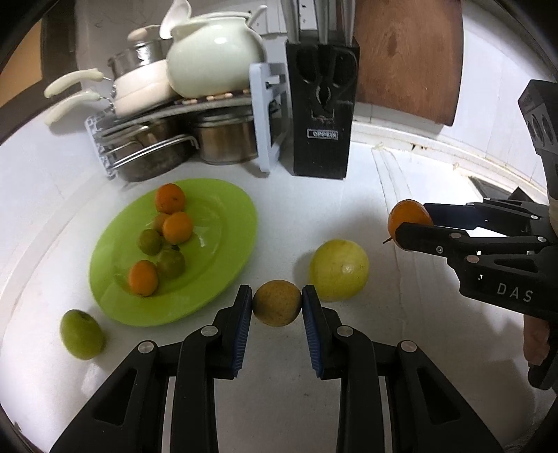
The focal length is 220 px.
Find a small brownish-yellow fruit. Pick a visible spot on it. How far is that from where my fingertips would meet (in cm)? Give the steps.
Where the fingertips would meet: pixel (276, 292), depth ≈ 13.1 cm
Small brownish-yellow fruit: pixel (276, 302), depth ≈ 11.0 cm
Forward = object depth - fingertip depth = 11.0 - 13.1 = -2.1 cm
Right of the fingertips ≈ 0.0 cm
Down from the fingertips ≈ 0.0 cm
Straight-line distance = sqrt(forward^2 + right^2 + down^2) = sqrt((-2.1)^2 + 0.0^2 + 0.0^2) = 2.1 cm
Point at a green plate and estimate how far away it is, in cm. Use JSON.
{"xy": [216, 258], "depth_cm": 20.1}
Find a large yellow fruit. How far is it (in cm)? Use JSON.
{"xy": [339, 269], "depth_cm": 14.8}
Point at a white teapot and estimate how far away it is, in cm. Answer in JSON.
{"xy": [213, 59], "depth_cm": 19.2}
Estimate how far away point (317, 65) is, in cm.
18.1
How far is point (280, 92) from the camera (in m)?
0.29
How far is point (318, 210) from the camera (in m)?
0.26
